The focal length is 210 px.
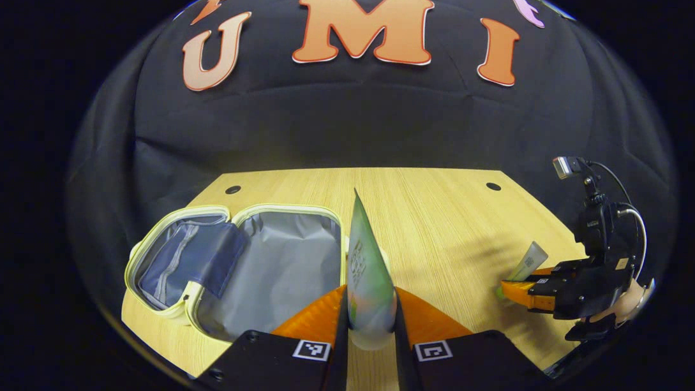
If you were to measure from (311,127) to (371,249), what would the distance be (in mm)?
568

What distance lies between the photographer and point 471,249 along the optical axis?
1.132 feet

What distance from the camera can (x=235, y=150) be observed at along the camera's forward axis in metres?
0.647

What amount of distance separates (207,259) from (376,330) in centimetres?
29.9

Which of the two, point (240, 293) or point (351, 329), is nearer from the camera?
point (351, 329)

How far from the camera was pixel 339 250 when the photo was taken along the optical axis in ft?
1.183

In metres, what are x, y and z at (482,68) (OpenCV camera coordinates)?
(0.395, -0.457, 0.407)

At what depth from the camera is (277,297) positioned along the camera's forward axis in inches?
11.18

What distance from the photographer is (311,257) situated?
13.95 inches

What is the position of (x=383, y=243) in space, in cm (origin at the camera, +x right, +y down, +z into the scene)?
(6.9, 10.8, 38.8)

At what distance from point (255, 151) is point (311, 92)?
0.301m

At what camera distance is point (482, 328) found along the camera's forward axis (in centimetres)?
19.2

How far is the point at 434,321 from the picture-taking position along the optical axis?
8.1 centimetres

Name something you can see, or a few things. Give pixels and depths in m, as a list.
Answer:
- suitcase (244, 261): 0.337 m
- big green-and-white tube (365, 273): 0.103 m
- tabletop (435, 222): 0.428 m

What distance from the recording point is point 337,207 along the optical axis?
20.23 inches

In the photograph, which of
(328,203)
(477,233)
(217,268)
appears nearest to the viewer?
(217,268)

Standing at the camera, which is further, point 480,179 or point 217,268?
point 480,179

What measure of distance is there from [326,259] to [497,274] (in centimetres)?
32.4
